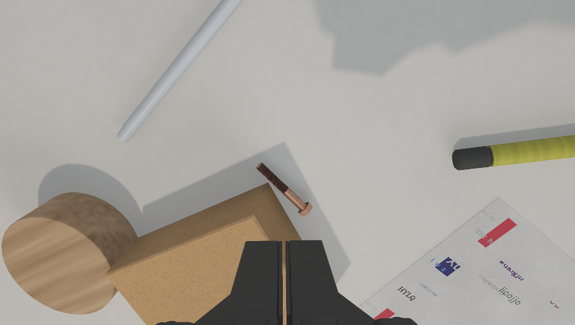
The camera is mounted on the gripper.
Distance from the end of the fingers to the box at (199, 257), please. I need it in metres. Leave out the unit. 0.062
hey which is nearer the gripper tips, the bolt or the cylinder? bolt
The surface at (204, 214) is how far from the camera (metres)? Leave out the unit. 0.161
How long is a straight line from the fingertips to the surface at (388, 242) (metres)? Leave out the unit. 0.083
